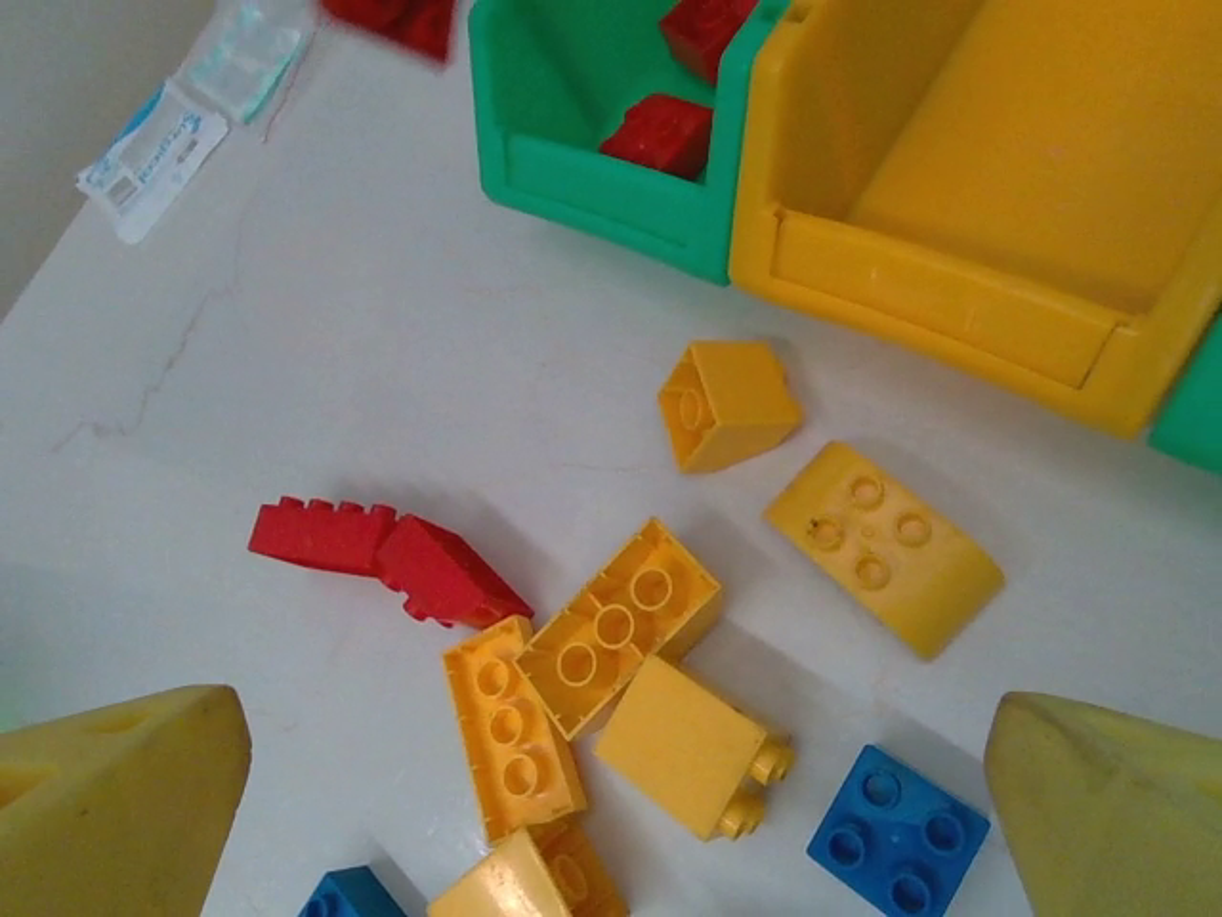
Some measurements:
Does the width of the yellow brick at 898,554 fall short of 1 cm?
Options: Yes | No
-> No
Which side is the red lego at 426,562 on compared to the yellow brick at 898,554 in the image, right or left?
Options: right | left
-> left
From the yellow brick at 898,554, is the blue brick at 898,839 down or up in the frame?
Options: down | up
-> down
